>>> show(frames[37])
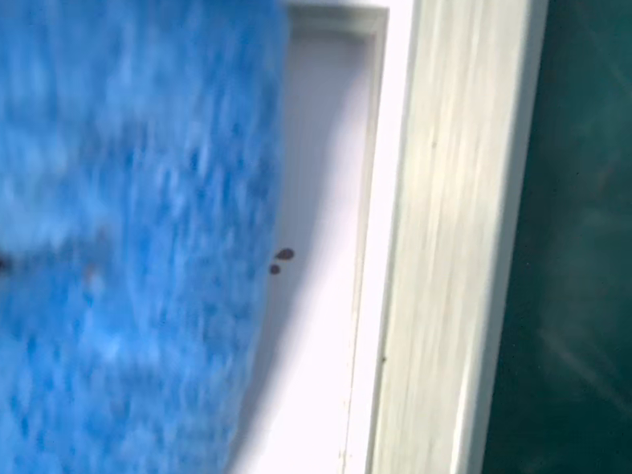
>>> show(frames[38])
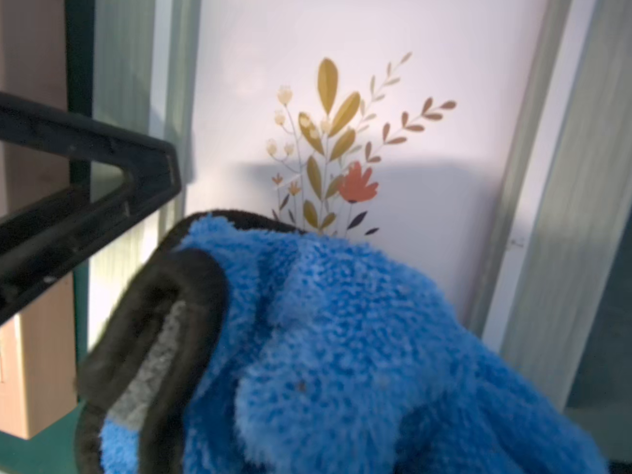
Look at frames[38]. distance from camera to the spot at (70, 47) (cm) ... 12.7
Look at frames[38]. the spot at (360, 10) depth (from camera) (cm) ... 9.7
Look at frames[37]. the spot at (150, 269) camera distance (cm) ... 7.6
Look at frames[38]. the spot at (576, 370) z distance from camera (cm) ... 9.6
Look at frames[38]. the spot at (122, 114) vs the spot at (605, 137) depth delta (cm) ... 3.3
